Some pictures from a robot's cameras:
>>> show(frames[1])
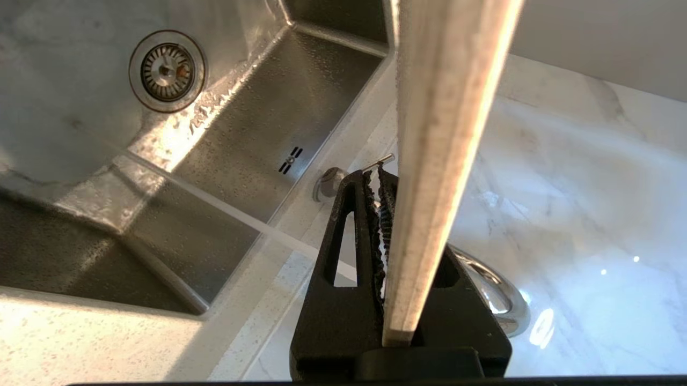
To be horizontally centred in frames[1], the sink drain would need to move right.
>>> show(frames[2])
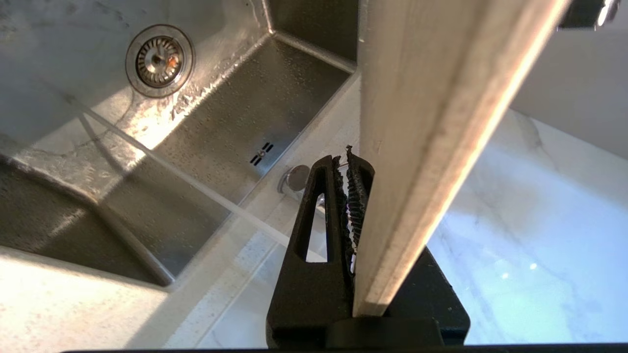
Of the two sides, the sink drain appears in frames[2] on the left.
